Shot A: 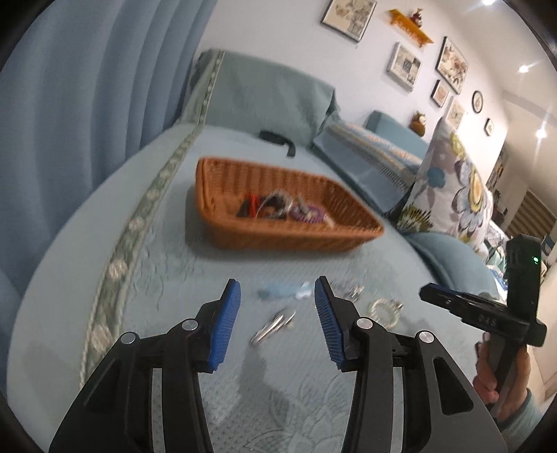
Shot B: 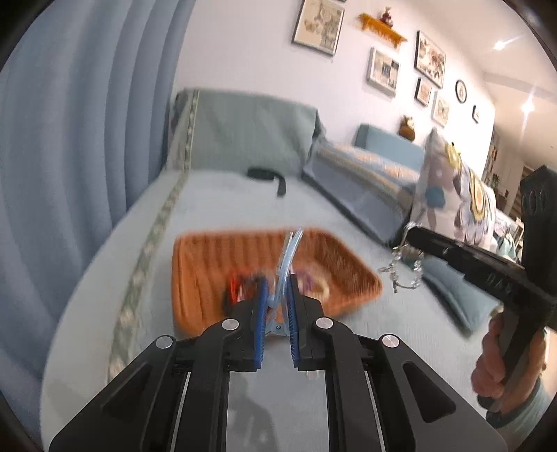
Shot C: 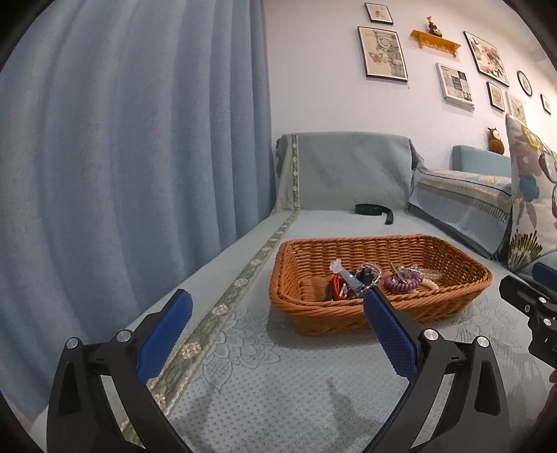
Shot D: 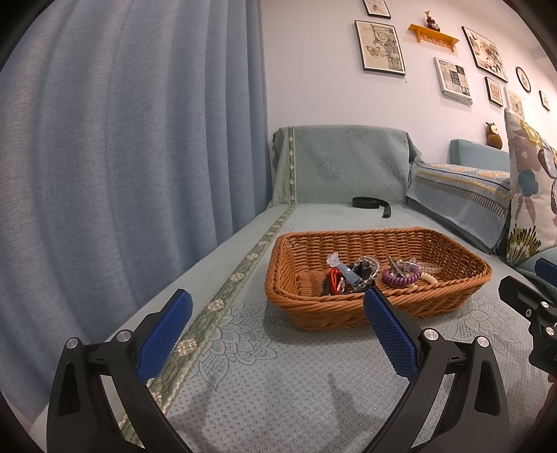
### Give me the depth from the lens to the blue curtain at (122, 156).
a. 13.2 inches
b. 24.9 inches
a

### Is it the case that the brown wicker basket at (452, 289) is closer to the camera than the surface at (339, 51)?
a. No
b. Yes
b

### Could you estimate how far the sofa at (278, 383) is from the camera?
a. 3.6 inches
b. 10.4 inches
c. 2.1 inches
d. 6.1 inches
d

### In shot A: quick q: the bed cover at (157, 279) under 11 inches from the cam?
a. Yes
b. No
a

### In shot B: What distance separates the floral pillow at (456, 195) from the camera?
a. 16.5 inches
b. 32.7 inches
a

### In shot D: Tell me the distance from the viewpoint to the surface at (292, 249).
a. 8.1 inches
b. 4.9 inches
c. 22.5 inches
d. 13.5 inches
d

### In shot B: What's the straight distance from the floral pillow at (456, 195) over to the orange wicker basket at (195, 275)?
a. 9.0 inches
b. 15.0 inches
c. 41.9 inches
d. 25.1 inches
d

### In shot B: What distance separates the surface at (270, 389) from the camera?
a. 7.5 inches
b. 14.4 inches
a

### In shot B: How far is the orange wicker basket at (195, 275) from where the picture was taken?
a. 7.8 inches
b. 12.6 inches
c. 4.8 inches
b

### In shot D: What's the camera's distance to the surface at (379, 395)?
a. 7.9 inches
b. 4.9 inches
b

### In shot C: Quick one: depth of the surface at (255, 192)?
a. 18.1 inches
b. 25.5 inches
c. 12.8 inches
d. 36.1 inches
d

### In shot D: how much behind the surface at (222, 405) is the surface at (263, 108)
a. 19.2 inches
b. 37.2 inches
b

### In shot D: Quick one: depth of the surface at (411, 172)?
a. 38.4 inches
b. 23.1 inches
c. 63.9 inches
a

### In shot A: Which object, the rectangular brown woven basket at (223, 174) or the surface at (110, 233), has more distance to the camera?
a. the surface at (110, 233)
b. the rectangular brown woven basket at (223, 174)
b

